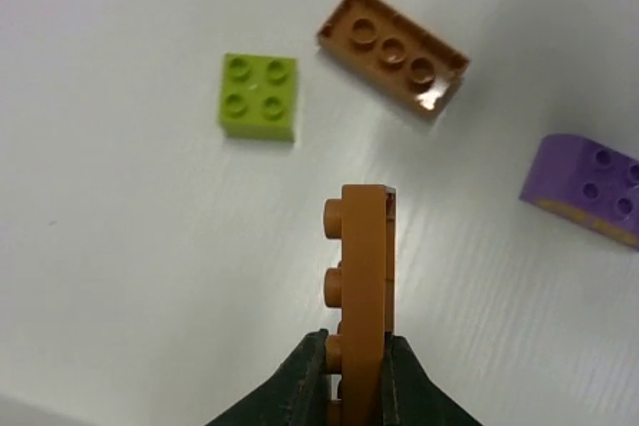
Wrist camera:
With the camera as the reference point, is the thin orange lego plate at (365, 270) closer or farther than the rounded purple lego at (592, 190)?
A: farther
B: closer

B

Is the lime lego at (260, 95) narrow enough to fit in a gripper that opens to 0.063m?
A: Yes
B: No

A

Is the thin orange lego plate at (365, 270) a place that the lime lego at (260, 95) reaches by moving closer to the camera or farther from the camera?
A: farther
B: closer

B

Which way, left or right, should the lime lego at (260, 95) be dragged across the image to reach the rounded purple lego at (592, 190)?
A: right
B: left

A

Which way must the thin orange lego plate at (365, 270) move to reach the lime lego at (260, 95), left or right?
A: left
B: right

A

